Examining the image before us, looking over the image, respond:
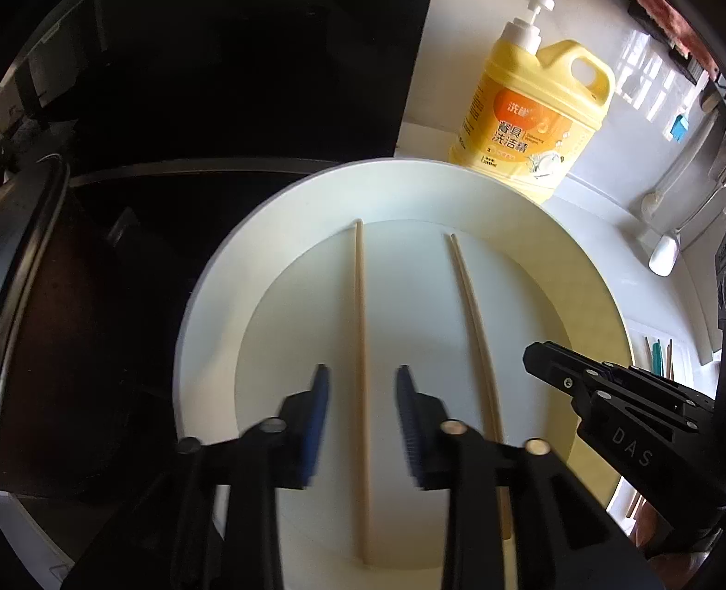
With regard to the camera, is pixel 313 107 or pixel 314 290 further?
pixel 313 107

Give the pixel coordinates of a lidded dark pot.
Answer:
(21, 292)

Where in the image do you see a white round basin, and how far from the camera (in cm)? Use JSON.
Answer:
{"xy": [215, 279], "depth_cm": 13.1}

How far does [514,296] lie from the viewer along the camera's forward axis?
210 millimetres

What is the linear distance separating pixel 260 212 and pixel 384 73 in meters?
0.167

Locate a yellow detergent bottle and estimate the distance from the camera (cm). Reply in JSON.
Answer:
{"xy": [528, 121], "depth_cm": 19.3}

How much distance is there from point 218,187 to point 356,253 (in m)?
0.184

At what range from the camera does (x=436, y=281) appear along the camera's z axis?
8.08 inches

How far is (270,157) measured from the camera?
0.910ft

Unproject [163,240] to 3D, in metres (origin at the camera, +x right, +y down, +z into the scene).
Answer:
(-0.153, -0.043, 0.176)

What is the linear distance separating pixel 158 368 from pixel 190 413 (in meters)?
0.048

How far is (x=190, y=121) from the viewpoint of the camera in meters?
0.226

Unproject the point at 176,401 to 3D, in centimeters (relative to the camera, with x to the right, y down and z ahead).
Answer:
(-7.9, 4.5, 9.5)

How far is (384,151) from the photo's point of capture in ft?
0.866

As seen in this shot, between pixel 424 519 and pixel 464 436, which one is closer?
pixel 464 436

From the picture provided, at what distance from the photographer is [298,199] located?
16.6cm

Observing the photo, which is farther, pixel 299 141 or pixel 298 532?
pixel 299 141

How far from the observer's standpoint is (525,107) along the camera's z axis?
0.593 ft

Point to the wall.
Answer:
[609,139]

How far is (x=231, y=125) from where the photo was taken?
0.237 meters

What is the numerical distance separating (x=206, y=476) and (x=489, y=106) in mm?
306
